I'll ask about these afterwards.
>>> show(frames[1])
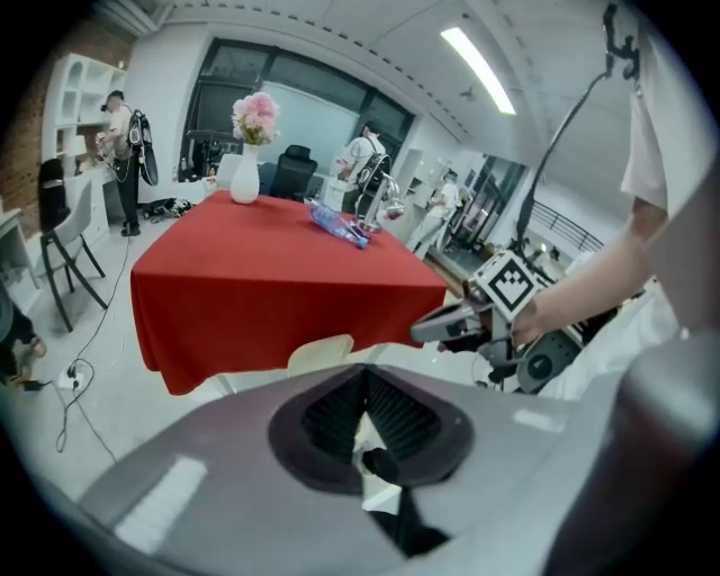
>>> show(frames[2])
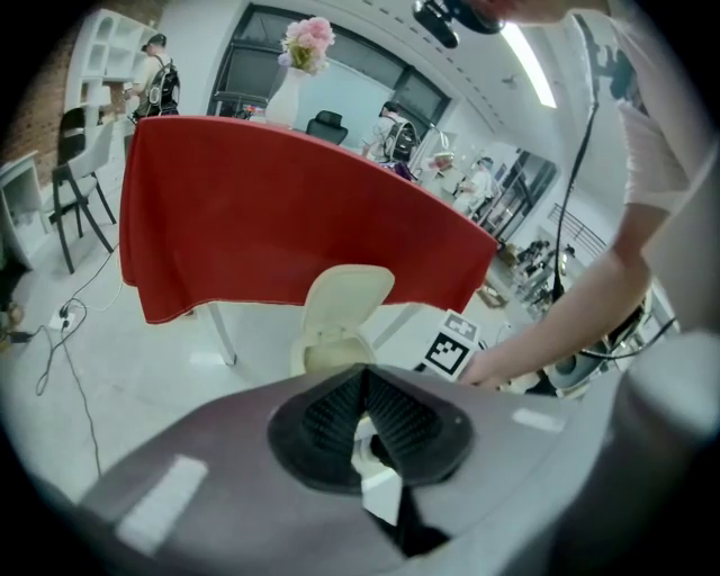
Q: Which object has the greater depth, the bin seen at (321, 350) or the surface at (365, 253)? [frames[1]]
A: the surface at (365, 253)
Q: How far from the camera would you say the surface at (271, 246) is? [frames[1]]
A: 34.3 centimeters
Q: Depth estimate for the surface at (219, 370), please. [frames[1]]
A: 33.6 centimeters
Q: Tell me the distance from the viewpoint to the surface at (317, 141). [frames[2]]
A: 16.7 centimeters
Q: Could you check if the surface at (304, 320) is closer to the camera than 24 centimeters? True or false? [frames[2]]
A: false
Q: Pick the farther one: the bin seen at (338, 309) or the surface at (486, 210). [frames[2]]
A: the surface at (486, 210)
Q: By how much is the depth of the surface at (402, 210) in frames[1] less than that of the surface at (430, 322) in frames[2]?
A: 68.7 centimeters
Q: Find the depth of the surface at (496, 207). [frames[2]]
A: 376.5 centimeters
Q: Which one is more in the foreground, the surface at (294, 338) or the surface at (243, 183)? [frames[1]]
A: the surface at (294, 338)
